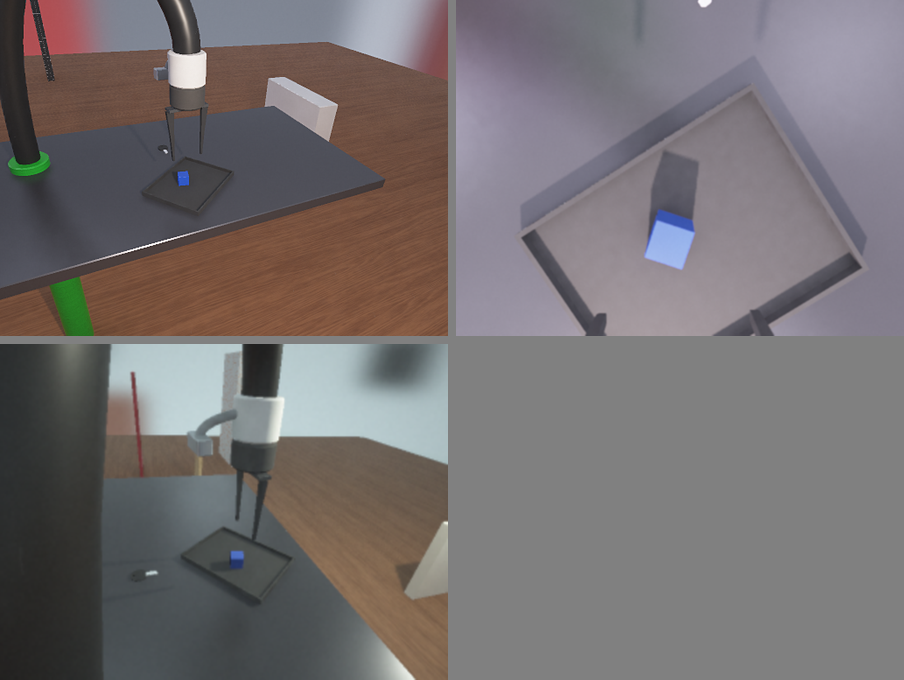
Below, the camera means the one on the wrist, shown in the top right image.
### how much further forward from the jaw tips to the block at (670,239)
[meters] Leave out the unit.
0.053

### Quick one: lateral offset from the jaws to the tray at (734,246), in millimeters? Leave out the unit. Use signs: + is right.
40

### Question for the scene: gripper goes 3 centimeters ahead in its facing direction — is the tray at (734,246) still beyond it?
yes

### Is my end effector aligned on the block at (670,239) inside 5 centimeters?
yes

